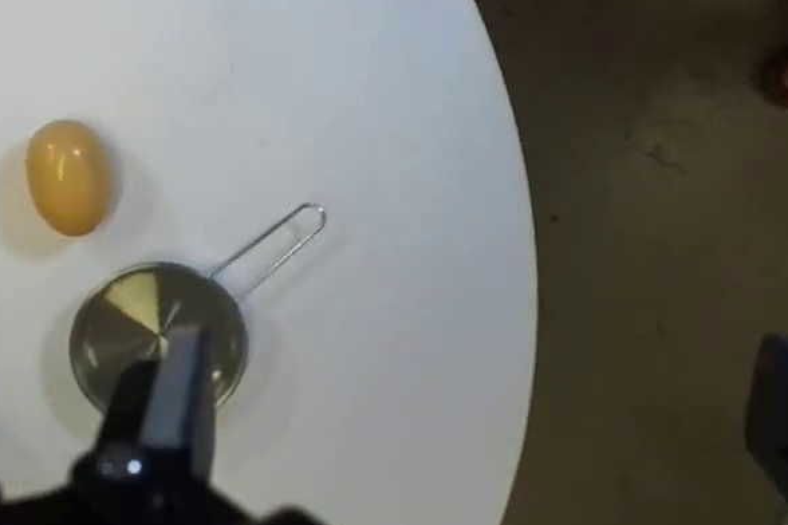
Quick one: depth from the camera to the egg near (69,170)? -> It's 19.8 inches away.
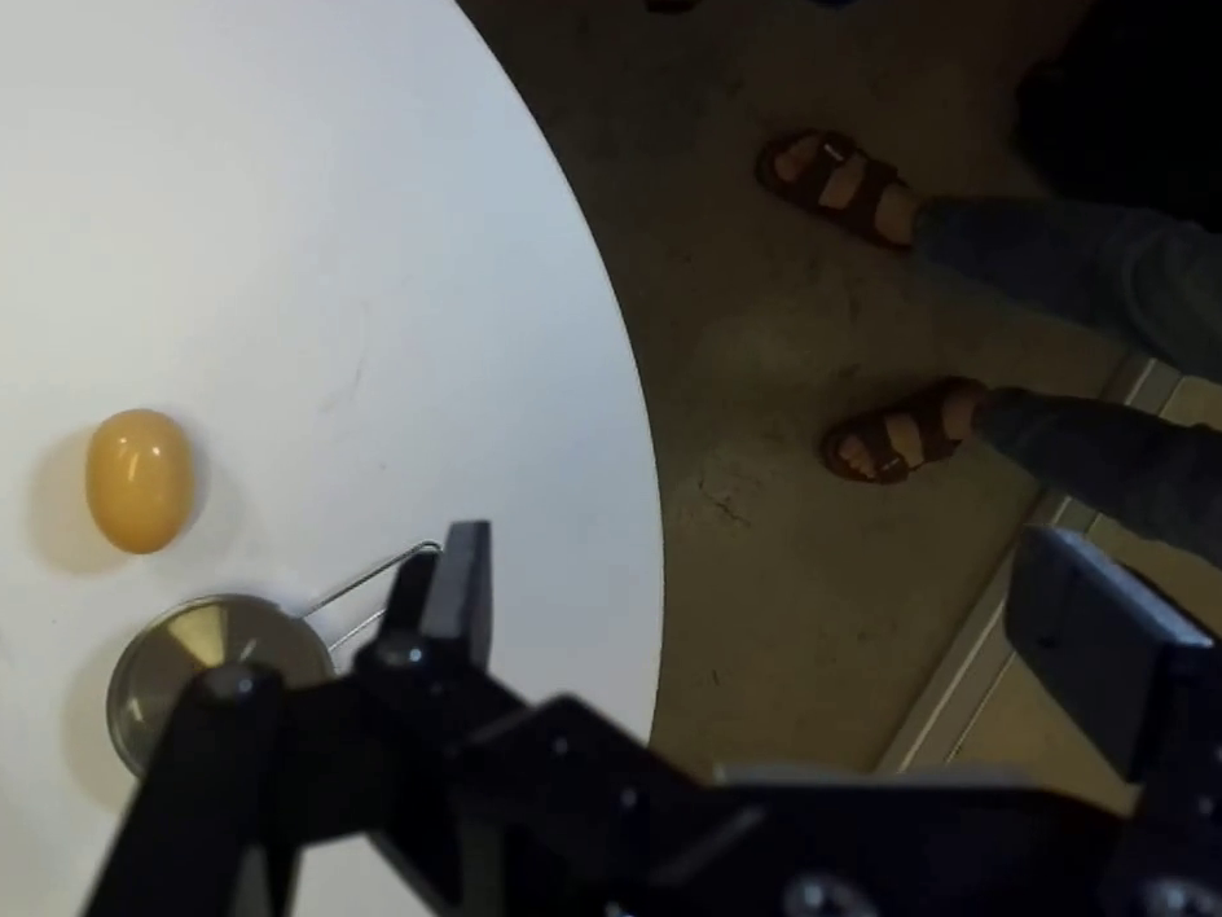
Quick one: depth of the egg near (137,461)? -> It's 15.1 inches away.
